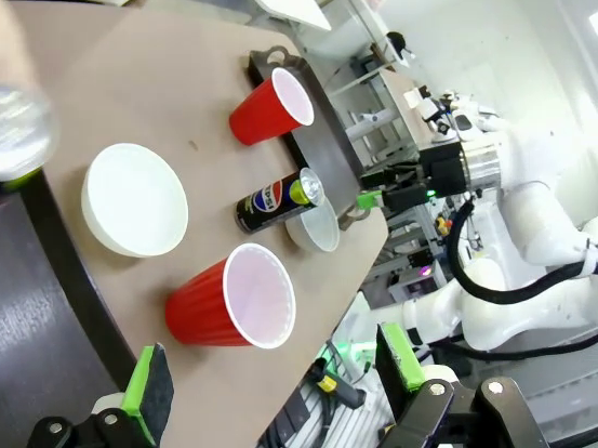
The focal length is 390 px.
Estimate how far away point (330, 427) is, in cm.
71.5
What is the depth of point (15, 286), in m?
0.273
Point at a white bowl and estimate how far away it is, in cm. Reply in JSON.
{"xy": [133, 194], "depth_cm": 35.2}
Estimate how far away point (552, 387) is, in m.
2.438
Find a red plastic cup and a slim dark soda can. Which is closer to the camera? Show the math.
Red plastic cup: at (216, 318), depth: about 32.7 cm
Slim dark soda can: at (291, 196), depth: about 47.1 cm
Depths: 32.7 < 47.1
Closer to the camera: red plastic cup
